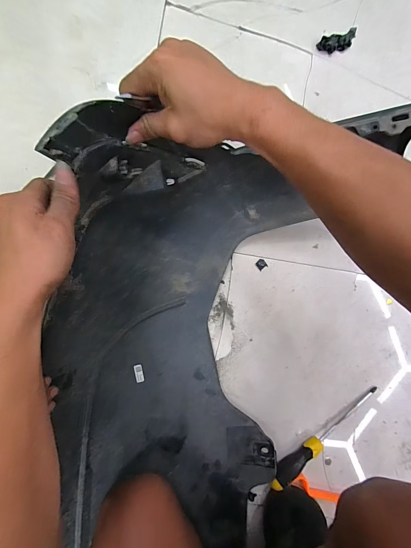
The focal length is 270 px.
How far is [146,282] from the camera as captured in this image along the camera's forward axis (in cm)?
44.7

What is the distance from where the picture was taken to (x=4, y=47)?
1.571 feet

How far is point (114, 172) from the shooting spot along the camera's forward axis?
305 millimetres

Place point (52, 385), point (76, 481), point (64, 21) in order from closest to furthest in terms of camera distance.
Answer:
point (52, 385)
point (76, 481)
point (64, 21)

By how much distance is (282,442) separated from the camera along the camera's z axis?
1.550 ft

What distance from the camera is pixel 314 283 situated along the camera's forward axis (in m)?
0.492

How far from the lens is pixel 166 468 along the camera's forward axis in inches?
18.00

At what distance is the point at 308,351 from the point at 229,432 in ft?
0.663

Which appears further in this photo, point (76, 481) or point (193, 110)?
point (76, 481)

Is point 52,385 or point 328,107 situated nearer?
point 52,385

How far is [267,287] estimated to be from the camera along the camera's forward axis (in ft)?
1.604

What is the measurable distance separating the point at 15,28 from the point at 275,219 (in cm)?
57.8

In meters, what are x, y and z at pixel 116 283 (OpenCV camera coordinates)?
(-0.140, 0.015, 0.416)

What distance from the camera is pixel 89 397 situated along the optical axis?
421mm

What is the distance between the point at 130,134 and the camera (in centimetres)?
27.8

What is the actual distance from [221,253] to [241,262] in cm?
4.8

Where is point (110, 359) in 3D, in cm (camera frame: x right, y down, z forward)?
(-15.6, 14.0, 43.6)

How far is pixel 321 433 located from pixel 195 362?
0.271m

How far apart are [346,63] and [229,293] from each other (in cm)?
50.3

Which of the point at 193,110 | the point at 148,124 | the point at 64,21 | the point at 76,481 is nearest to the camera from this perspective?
the point at 193,110

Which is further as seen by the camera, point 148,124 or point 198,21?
point 198,21

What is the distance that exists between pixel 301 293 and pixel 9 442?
17.58 inches

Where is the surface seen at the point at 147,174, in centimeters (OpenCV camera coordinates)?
(-7.5, -12.9, 34.3)
